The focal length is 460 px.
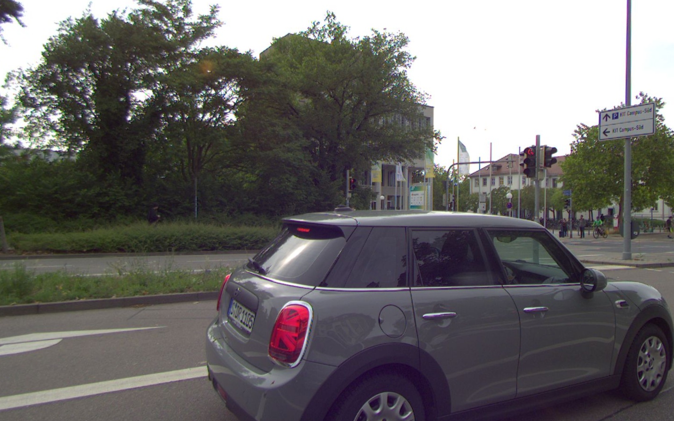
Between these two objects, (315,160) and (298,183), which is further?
(315,160)

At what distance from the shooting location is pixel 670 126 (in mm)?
38712

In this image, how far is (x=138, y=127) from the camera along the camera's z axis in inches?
892

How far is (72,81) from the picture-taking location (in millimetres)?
23601

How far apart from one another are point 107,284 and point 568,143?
157 ft

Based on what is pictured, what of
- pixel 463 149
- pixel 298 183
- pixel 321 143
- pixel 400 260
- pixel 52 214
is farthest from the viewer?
pixel 463 149

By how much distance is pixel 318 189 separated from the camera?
29.8m

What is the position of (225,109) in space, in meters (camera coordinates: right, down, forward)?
(-6.84, -5.99, 28.73)

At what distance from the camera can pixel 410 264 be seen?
150 inches

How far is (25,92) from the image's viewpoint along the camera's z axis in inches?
923

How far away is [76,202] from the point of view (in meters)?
22.4

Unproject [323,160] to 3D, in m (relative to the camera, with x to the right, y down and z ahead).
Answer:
(-0.99, -3.63, 35.43)

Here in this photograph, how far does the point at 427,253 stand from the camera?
3.87 meters

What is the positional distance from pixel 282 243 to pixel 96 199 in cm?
2229

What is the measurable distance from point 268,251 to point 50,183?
71.9ft

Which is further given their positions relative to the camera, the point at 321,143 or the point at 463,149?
the point at 463,149

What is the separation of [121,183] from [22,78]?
6.14m

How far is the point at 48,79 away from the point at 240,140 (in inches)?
388

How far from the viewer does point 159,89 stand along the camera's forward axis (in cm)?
2460

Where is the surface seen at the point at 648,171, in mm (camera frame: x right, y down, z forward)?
(28496, -3387, 41237)

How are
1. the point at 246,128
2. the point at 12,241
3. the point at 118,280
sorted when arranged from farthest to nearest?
the point at 246,128 → the point at 12,241 → the point at 118,280

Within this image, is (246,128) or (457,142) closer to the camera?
(246,128)

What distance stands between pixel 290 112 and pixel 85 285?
3120 centimetres
